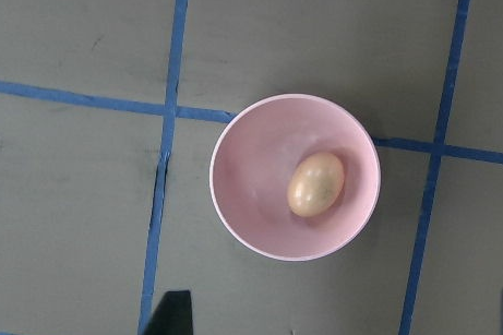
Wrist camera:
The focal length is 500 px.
[request] Please say distance from gripper finger tip until the egg at (316, 183). A rough figure will do.
[reply] 253 millimetres.
